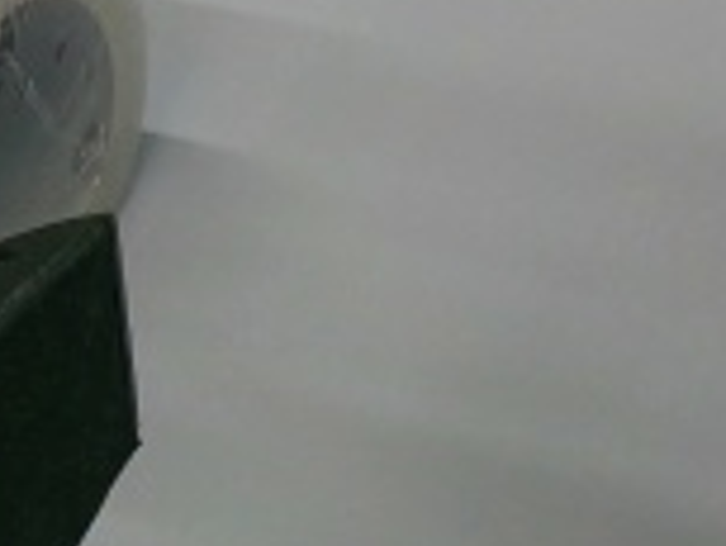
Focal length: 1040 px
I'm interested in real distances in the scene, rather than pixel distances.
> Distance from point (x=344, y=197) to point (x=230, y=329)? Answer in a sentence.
The actual distance between point (x=230, y=329) and point (x=344, y=197) is close to 2.8 cm.
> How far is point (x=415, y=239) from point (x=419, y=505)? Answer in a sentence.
The segment joining point (x=415, y=239) and point (x=419, y=505) has a length of 4.2 cm.
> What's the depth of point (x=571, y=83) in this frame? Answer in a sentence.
Looking through the camera, point (x=571, y=83) is about 17.5 cm away.
